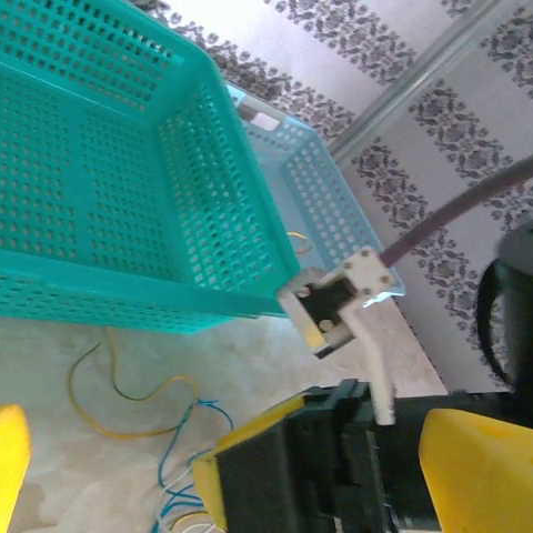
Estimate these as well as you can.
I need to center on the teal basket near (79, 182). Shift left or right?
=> left
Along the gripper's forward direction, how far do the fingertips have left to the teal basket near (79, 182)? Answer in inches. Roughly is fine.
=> approximately 13 inches
